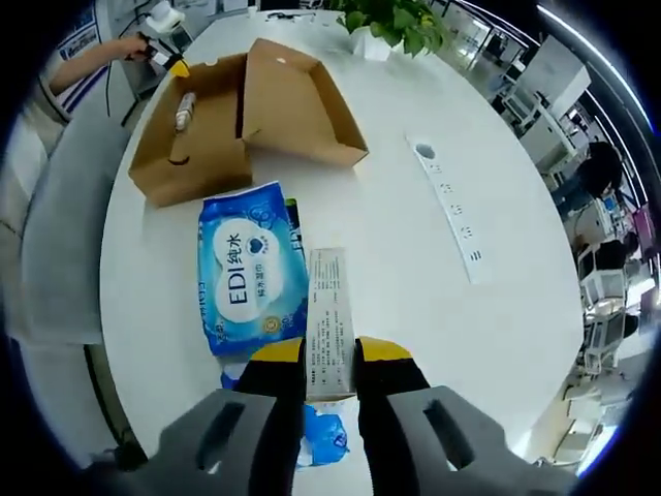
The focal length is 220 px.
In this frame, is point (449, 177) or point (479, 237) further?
point (449, 177)

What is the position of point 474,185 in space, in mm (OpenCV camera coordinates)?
(284, -116, 351)

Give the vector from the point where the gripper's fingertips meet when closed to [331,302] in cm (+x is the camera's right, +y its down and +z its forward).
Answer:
(-1.1, -2.0, 0.1)

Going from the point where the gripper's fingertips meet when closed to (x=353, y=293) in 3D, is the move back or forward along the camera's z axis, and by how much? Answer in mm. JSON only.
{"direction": "forward", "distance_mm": 120}

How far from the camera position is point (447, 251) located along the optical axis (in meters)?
0.287

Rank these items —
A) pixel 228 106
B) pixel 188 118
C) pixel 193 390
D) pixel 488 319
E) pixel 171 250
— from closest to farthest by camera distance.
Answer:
pixel 193 390 → pixel 171 250 → pixel 488 319 → pixel 188 118 → pixel 228 106

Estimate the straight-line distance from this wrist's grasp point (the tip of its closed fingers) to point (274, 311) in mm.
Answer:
93

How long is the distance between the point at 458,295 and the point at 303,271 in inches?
8.65

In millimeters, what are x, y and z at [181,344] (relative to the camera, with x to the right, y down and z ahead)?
(-177, 119, 192)

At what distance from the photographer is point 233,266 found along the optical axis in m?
0.203

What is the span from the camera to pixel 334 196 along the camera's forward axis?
288 millimetres

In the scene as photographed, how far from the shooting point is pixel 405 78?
18.82 inches

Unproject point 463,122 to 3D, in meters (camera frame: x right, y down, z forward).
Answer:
(0.358, -0.330, 0.441)

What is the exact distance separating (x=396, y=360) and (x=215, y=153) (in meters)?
0.241

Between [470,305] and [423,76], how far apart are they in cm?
70.3

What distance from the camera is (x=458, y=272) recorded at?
10.99 inches

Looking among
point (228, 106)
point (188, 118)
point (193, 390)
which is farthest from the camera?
point (228, 106)

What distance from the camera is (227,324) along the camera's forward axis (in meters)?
0.182

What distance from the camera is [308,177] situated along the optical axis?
0.293m

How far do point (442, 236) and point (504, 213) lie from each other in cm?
21.0

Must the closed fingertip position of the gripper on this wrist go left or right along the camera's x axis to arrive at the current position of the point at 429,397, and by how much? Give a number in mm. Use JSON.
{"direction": "right", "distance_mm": 20}

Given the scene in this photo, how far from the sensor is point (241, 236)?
0.711ft

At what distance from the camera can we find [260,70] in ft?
0.884

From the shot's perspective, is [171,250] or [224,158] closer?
[224,158]

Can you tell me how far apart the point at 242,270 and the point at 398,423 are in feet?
0.636

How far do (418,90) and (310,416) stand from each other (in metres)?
0.711

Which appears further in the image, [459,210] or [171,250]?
[459,210]
